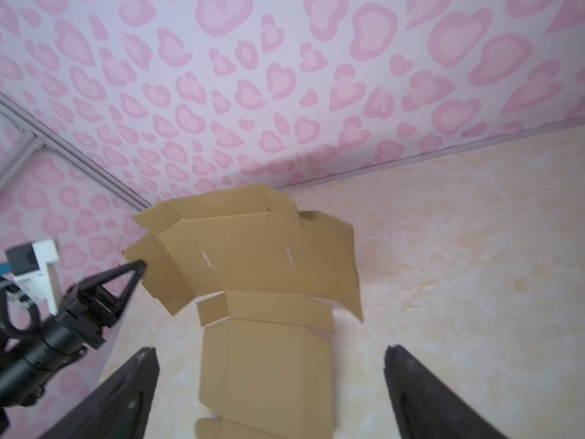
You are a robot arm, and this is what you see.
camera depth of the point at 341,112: 49 centimeters
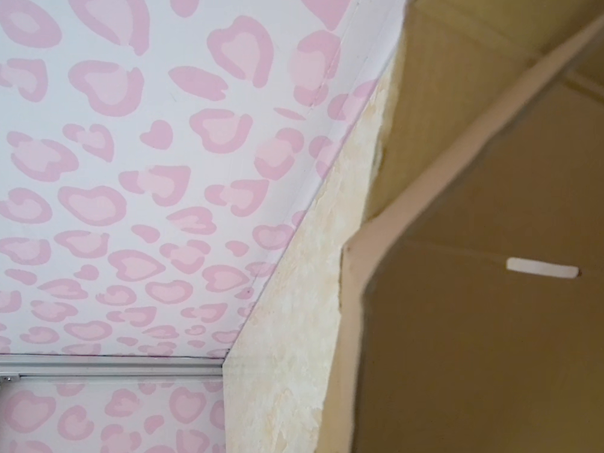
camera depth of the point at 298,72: 43 centimeters
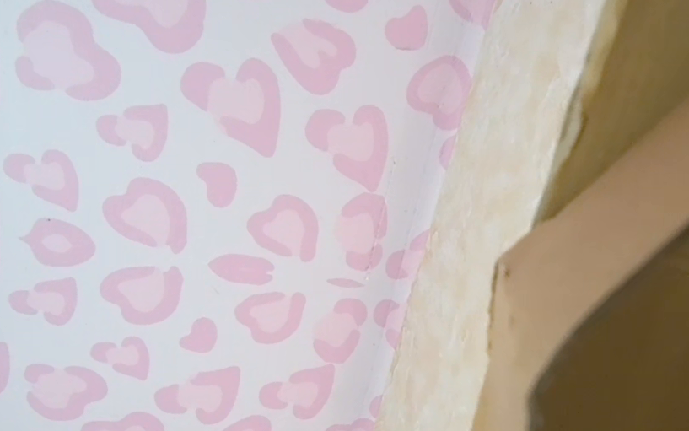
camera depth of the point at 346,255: 57 centimeters
